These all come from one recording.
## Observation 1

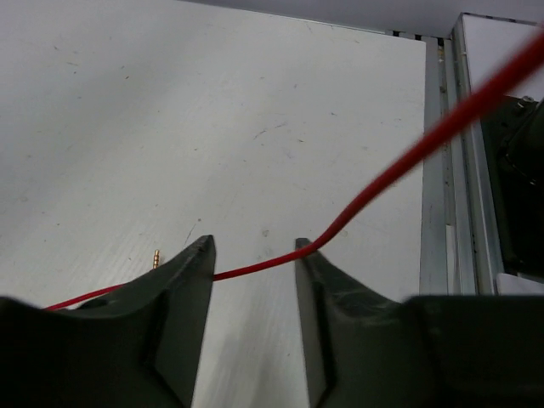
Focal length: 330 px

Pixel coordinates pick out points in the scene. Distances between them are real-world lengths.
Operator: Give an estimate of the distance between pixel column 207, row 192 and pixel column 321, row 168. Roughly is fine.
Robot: As the crow flies, pixel column 207, row 192 to pixel column 321, row 168 is 9 centimetres.
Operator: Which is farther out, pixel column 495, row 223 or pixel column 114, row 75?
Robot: Ranking pixel column 495, row 223 and pixel column 114, row 75 by depth, the farther comes out as pixel column 114, row 75.
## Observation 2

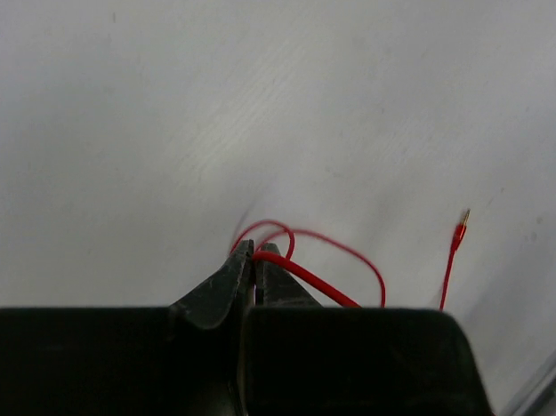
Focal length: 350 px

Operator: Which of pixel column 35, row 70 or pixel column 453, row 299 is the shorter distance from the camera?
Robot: Between pixel column 35, row 70 and pixel column 453, row 299, the one more in the foreground is pixel column 35, row 70.
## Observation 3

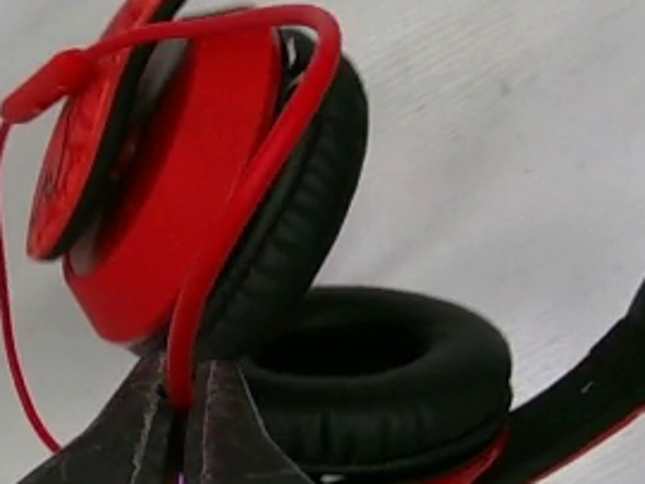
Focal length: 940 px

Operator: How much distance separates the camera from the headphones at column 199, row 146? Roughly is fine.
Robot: The distance between the camera and the headphones at column 199, row 146 comes out to 20 centimetres.
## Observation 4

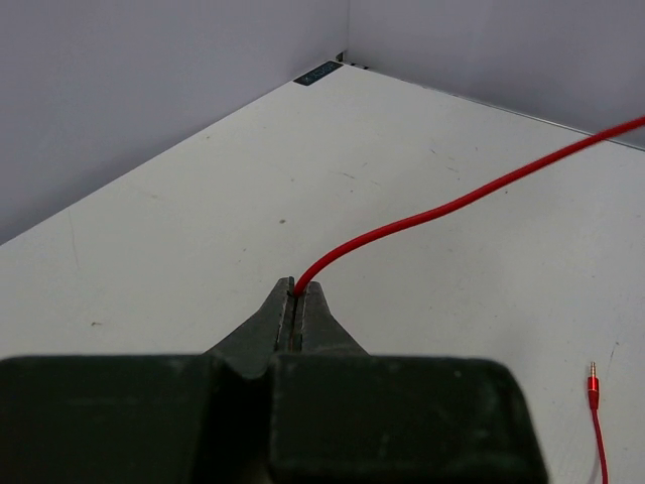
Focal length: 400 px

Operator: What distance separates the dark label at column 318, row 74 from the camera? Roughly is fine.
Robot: The z-distance from the camera to the dark label at column 318, row 74 is 70 centimetres.
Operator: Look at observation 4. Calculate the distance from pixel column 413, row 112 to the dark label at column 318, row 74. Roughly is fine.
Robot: The distance of pixel column 413, row 112 from the dark label at column 318, row 74 is about 20 centimetres.
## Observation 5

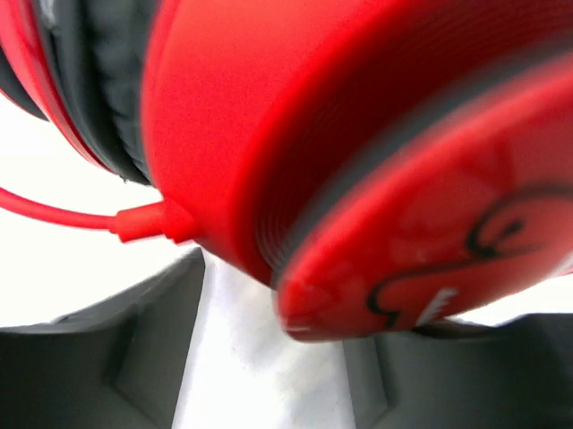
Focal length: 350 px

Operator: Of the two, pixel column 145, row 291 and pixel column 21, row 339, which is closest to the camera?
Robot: Between pixel column 145, row 291 and pixel column 21, row 339, the one more in the foreground is pixel column 21, row 339.
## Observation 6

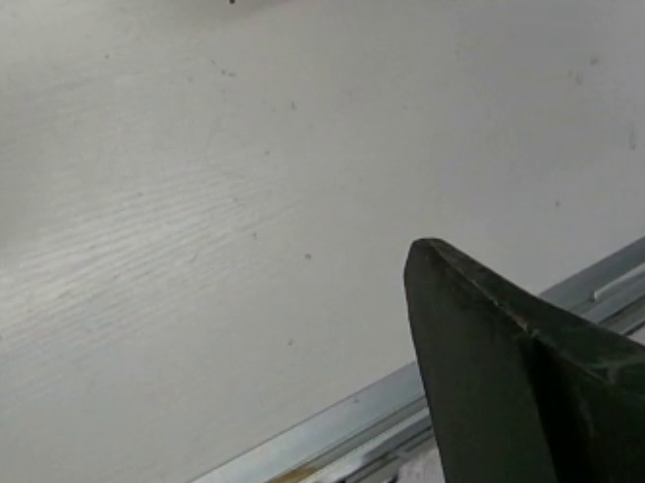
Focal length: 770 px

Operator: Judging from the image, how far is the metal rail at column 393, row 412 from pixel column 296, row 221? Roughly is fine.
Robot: The segment joining the metal rail at column 393, row 412 and pixel column 296, row 221 has a length of 11 centimetres.
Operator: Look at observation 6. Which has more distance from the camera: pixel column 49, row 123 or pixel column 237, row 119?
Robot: Between pixel column 237, row 119 and pixel column 49, row 123, the object deeper in the scene is pixel column 237, row 119.
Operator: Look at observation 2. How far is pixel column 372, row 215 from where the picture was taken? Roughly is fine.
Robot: The distance between the lens and pixel column 372, row 215 is 30 centimetres.
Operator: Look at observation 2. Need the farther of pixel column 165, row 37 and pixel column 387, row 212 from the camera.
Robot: Of pixel column 165, row 37 and pixel column 387, row 212, the one sitting further away is pixel column 387, row 212.
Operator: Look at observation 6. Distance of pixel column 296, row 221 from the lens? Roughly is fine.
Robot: Measured from the camera, pixel column 296, row 221 is 33 centimetres away.
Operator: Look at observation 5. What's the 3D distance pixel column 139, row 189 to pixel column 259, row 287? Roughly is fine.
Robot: Going straight from pixel column 139, row 189 to pixel column 259, row 287 covers 8 centimetres.
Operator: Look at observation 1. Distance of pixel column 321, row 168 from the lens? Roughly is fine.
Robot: By my estimate, pixel column 321, row 168 is 27 centimetres from the camera.
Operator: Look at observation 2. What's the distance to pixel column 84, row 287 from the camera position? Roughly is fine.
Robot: Pixel column 84, row 287 is at a depth of 27 centimetres.
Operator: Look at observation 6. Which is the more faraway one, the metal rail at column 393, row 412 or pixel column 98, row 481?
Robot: Out of the metal rail at column 393, row 412 and pixel column 98, row 481, the one further from the camera is the metal rail at column 393, row 412.
